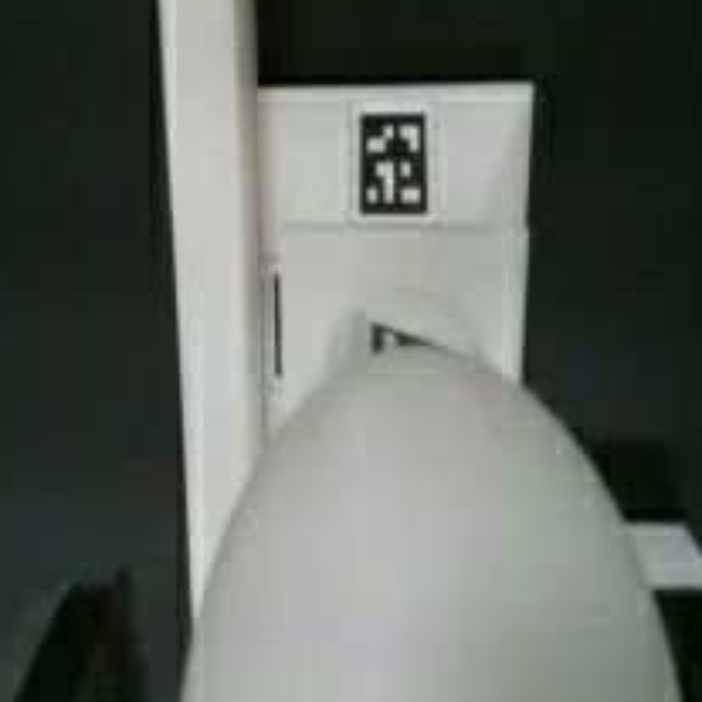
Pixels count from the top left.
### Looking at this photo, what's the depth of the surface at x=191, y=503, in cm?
17.2 centimeters, roughly.

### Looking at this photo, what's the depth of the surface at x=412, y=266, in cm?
12.2 centimeters, roughly.

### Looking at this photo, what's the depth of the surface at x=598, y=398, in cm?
19.2 centimeters, roughly.

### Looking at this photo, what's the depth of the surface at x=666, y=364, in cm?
18.9 centimeters, roughly.

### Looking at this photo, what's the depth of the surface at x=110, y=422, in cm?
19.9 centimeters, roughly.

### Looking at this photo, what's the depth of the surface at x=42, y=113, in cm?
18.0 centimeters, roughly.

